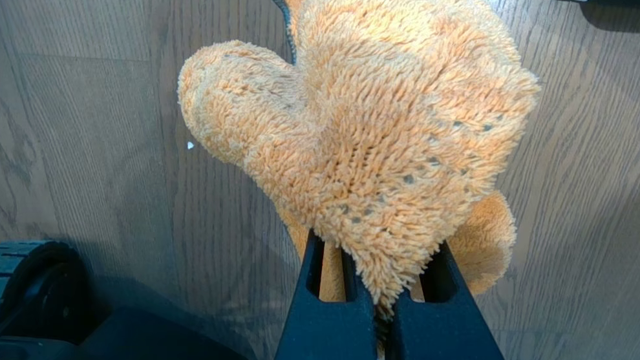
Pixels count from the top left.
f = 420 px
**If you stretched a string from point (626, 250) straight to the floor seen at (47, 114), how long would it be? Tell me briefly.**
Between point (626, 250) and the floor seen at (47, 114), the distance is 0.62 meters.

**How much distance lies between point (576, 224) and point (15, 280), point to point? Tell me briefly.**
The distance from point (576, 224) to point (15, 280) is 0.56 meters.

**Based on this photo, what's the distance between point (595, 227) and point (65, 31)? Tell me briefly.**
Point (595, 227) and point (65, 31) are 0.56 meters apart.

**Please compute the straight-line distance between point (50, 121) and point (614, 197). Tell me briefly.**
distance from point (50, 121) to point (614, 197) is roughly 0.58 meters

